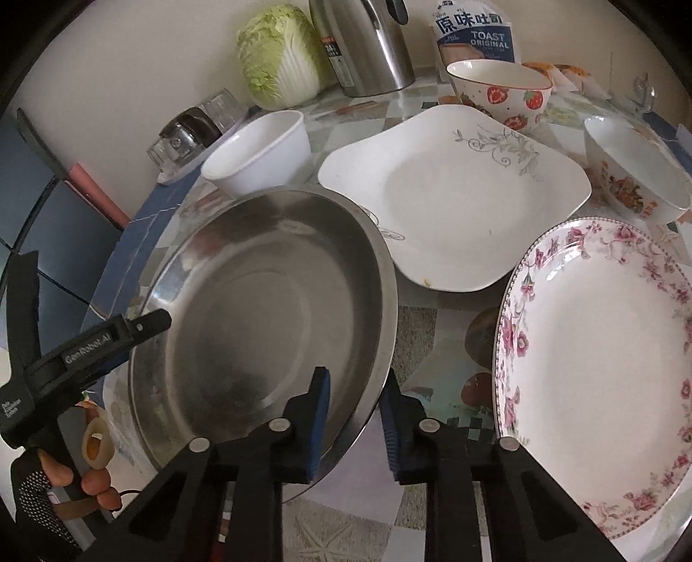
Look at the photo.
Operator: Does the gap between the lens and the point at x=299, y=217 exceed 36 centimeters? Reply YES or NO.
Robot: NO
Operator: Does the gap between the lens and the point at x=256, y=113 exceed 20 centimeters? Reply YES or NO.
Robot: YES
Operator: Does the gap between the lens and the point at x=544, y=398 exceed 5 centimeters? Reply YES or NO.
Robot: YES
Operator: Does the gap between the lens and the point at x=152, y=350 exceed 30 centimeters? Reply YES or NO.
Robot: NO
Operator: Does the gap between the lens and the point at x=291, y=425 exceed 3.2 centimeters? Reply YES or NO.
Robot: YES
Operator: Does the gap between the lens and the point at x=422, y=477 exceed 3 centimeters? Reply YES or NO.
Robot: YES
